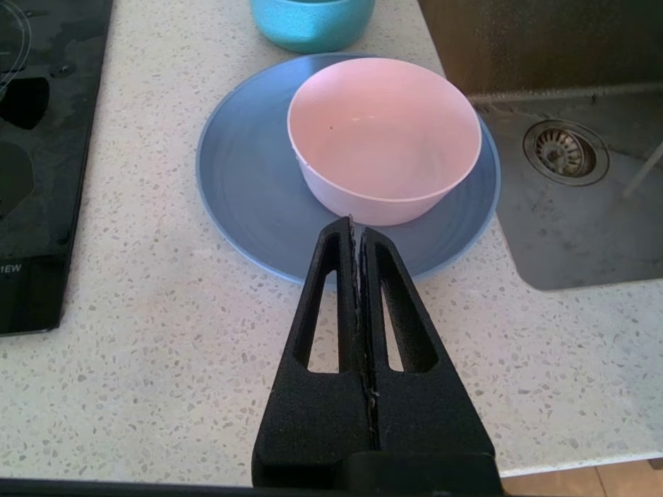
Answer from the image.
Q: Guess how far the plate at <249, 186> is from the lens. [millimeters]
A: The plate at <249, 186> lies at roughly 309 millimeters from the camera.
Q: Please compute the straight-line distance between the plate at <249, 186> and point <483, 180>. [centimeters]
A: The Euclidean distance from the plate at <249, 186> to point <483, 180> measures 15.3 centimeters.
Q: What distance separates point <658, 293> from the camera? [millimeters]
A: Relative to the camera, point <658, 293> sits at a depth of 301 millimeters.
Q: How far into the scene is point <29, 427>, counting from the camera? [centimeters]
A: The depth of point <29, 427> is 23.9 centimeters.
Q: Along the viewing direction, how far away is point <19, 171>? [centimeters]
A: Looking through the camera, point <19, 171> is about 31.4 centimeters away.
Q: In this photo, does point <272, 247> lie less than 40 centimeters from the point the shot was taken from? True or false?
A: true
